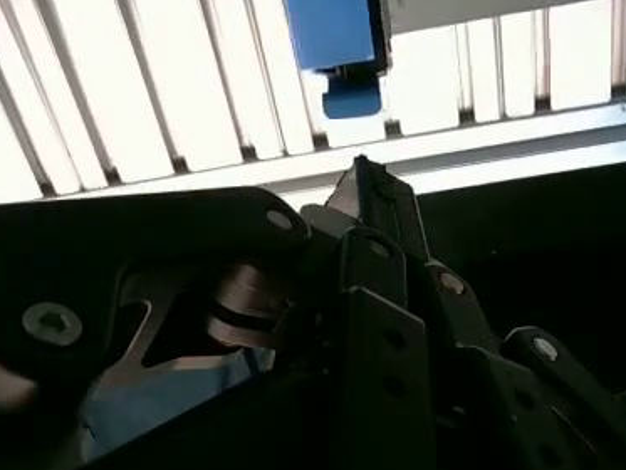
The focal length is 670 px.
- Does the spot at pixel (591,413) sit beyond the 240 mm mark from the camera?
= no
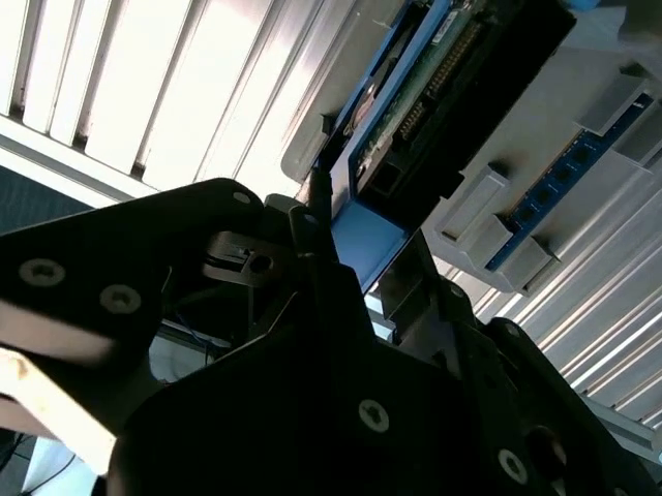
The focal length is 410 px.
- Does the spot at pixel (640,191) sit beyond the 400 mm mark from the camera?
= no
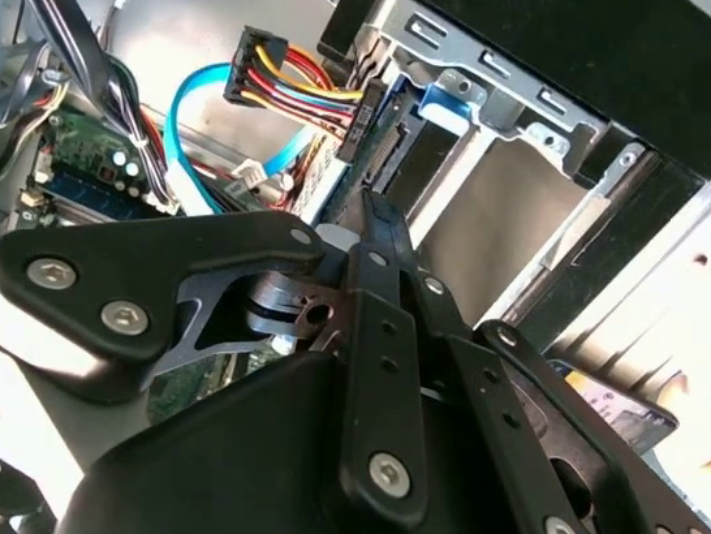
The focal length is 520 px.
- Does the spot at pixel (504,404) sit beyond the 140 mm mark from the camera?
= no
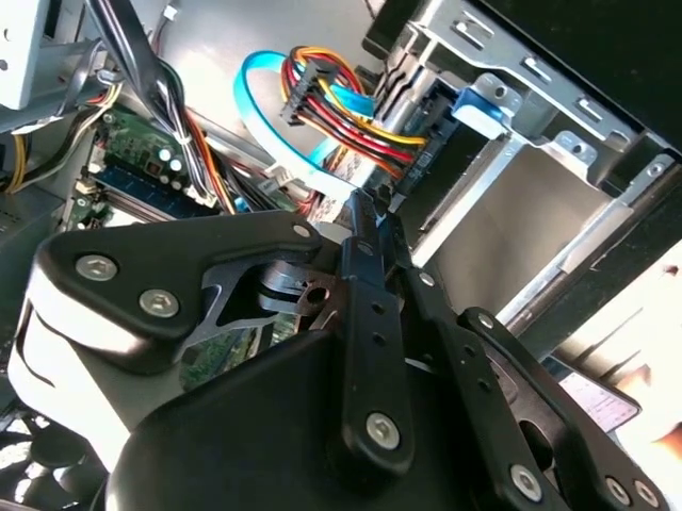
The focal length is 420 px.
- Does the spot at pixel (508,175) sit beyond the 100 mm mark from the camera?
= yes
